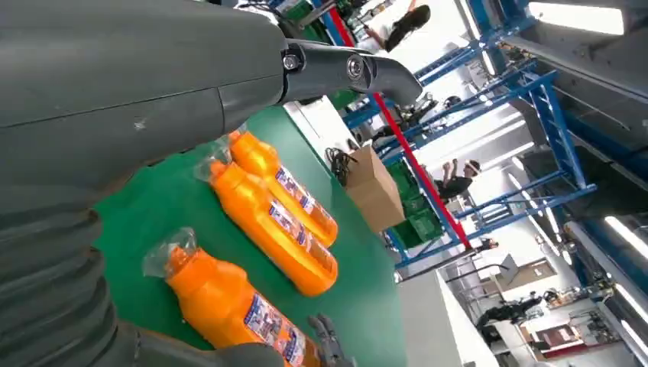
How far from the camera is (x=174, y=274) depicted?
32.2 cm

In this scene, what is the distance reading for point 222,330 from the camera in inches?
12.90

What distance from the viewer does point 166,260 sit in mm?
326

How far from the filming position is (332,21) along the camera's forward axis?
1.953 meters
